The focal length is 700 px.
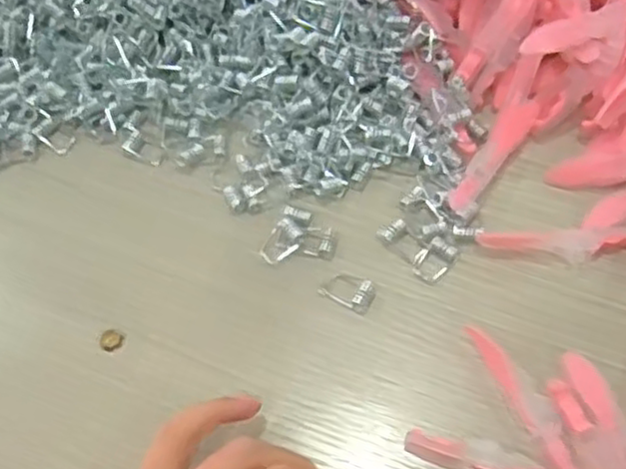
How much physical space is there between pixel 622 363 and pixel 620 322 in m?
0.022

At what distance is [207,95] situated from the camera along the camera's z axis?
1.307 feet

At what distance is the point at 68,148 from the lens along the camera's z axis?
0.400 m

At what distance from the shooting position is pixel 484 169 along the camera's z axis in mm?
355

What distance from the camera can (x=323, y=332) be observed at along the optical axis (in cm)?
32.8

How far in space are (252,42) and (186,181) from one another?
3.45 inches

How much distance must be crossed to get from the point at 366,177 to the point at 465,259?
0.069m

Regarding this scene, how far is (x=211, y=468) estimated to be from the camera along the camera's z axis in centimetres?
25.7

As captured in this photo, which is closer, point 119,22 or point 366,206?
point 366,206

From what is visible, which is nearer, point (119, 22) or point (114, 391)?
point (114, 391)

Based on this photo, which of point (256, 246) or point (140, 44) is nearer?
point (256, 246)

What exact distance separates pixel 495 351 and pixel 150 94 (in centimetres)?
23.4

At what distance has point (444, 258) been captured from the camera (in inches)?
13.36

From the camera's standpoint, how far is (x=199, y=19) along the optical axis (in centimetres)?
41.5

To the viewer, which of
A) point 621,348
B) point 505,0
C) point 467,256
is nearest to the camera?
point 621,348

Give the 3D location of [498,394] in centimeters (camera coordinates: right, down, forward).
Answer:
(8.2, 7.1, 30.1)

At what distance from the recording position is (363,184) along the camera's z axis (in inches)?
14.53

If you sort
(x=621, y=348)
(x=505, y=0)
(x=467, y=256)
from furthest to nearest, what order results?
(x=505, y=0)
(x=467, y=256)
(x=621, y=348)

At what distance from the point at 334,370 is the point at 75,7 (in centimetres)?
26.6

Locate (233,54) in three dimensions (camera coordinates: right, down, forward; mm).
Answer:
(-44, -99, 406)

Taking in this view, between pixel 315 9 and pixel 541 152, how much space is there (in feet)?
0.483

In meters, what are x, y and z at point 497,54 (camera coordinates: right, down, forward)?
(0.100, -0.096, 0.383)

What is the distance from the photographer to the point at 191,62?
407 mm
